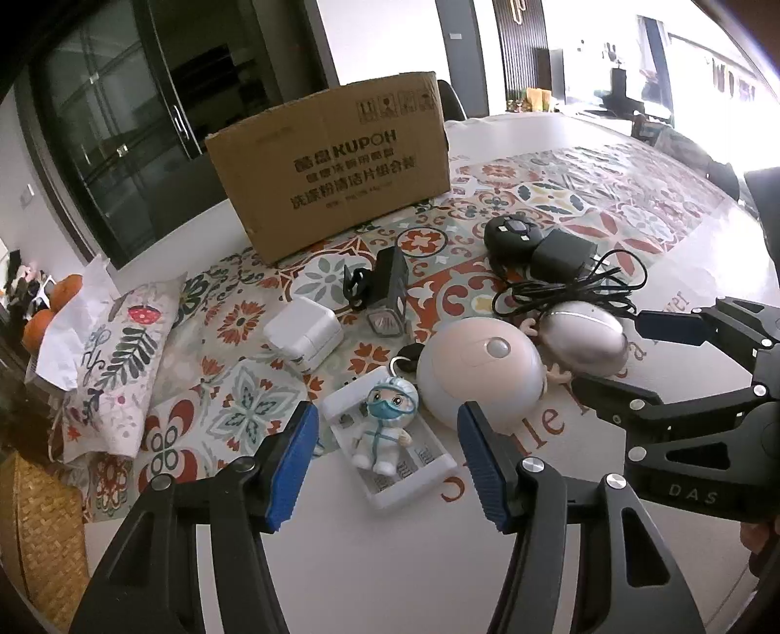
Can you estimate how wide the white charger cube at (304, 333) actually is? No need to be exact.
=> It measures about 5 cm.
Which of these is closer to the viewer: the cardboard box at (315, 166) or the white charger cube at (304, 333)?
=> The white charger cube, it seems.
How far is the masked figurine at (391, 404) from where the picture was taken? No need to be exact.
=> It's about 14 cm away.
